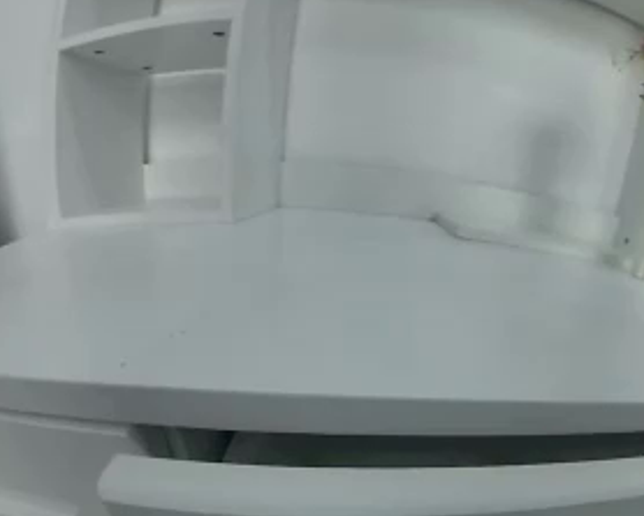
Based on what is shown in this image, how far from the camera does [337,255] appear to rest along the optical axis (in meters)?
0.297

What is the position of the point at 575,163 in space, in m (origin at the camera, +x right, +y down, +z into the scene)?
(0.479, -0.226, 0.602)

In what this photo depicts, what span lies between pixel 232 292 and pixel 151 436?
8.5 centimetres

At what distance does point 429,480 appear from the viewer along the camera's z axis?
0.291 feet

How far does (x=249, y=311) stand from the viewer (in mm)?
172

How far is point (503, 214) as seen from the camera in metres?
0.628

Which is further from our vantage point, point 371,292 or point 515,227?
point 515,227

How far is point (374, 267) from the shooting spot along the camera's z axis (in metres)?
0.262

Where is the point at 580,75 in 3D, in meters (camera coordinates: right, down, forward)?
(0.455, -0.400, 0.569)

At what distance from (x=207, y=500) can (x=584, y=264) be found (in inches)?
18.72

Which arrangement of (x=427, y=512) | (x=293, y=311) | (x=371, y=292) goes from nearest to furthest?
(x=427, y=512), (x=293, y=311), (x=371, y=292)

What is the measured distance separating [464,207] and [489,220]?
0.056 meters

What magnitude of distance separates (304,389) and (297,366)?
0.050 feet

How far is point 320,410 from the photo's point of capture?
103 mm

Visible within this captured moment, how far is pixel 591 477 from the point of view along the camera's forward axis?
0.074m

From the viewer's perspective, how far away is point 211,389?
4.24 inches

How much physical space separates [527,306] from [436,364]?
0.110m

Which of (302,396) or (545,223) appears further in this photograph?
(545,223)

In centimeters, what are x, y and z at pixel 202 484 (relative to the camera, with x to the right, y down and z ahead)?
(-4.4, 6.9, 10.3)

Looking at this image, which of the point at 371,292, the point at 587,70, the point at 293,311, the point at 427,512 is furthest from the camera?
the point at 587,70

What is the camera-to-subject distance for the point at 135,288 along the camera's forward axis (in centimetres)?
21.4

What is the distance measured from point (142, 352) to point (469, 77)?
0.681 meters

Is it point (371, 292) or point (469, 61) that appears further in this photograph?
point (469, 61)
